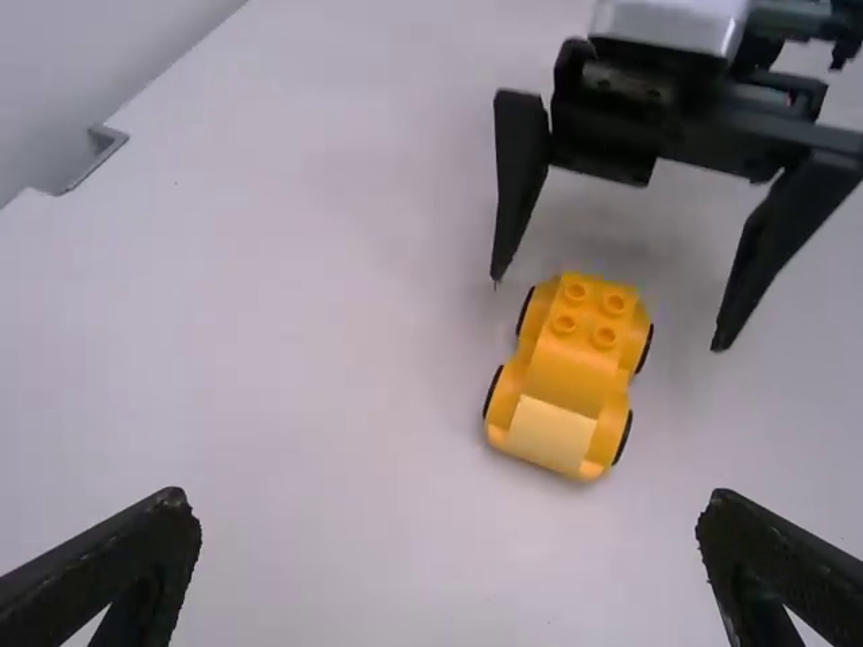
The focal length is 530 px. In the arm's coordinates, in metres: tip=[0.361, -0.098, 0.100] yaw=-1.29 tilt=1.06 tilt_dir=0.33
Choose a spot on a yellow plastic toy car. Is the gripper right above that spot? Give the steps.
Yellow plastic toy car: pixel (556, 411)
Spot straight below the gripper: (475, 609)
Offset right in the picture ≈ 0.036 m
Offset up in the picture ≈ 0.066 m
Picture right, in the arm's axes = (cos(yaw), sin(yaw)) = (cos(-1.29), sin(-1.29)) = (0.277, -0.961)
Picture up, in the arm's axes = (-sin(yaw), cos(yaw)) = (0.961, 0.277)
Move = offset right × picture right + offset up × picture up = 0.036 × (0.277, -0.961) + 0.066 × (0.961, 0.277) = (0.073, -0.016) m
New position = tip + move = (0.361, -0.098) + (0.073, -0.016) = (0.434, -0.114) m
Length of the move = √(0.073² + (-0.016)²) = 0.075 m
Lined up (within 0.02 m)? 0.075 ≥ 0.02, so no
